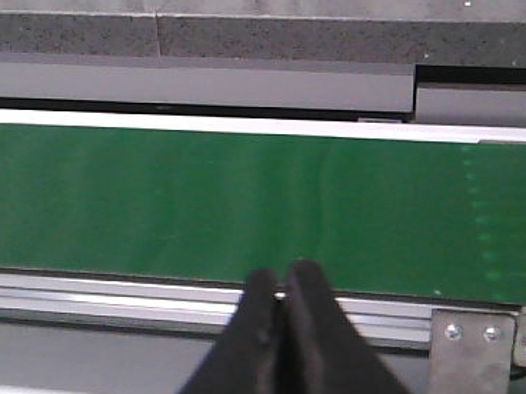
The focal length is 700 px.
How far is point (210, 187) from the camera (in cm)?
38.7
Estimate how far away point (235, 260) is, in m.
0.33
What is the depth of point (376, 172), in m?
0.40
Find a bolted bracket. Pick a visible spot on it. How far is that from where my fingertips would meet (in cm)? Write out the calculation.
Where the fingertips would meet: at (295, 320), depth ≈ 11.7 cm
Bolted bracket: at (470, 340), depth ≈ 29.7 cm
Ahead = object depth - fingertip depth = 29.7 - 11.7 = 18.0 cm
Right of the fingertips ≈ 7.8 cm
Down from the fingertips ≈ 5.8 cm
Distance = √(ahead² + right² + down²) = √(18.0² + 7.8² + 5.8²) = 20.5 cm
